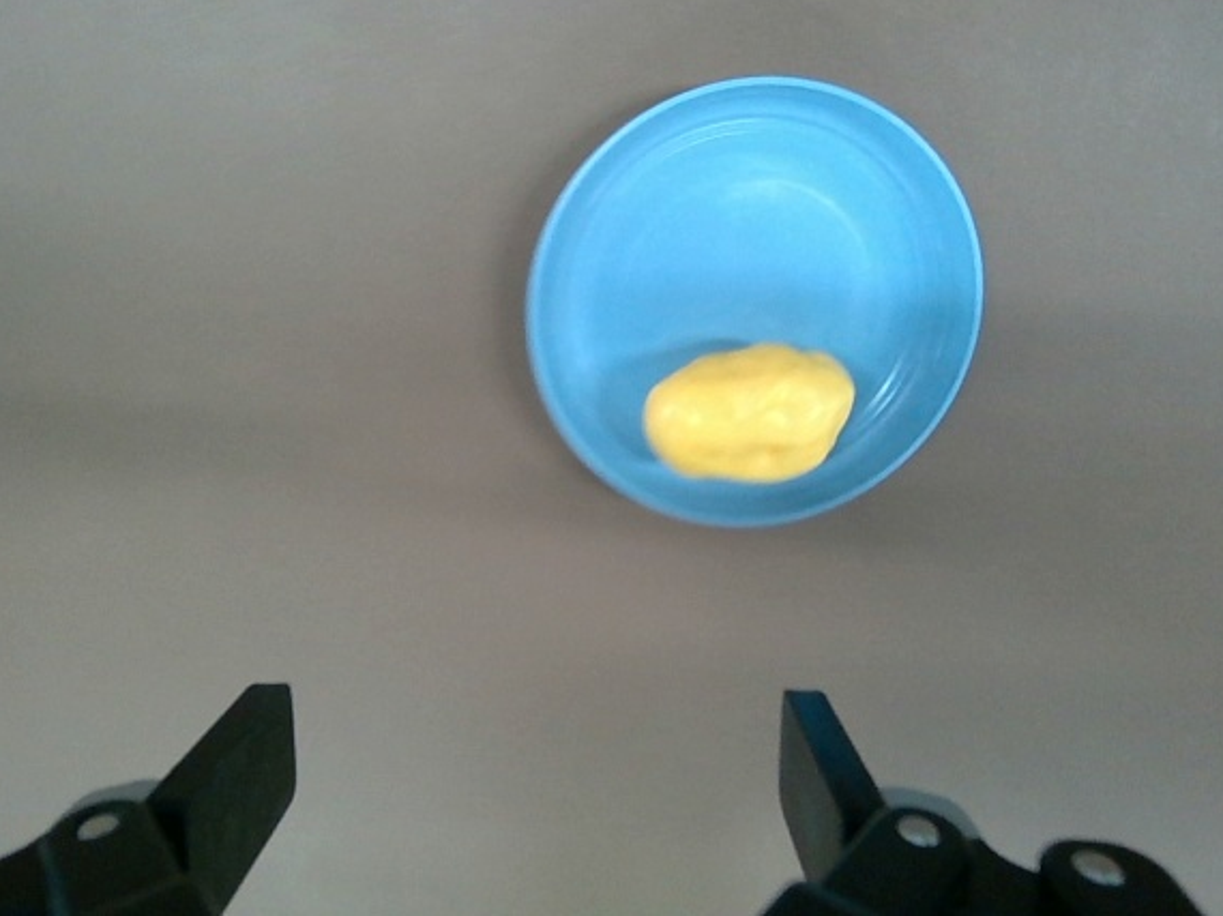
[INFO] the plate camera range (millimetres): 364
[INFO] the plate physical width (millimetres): 199
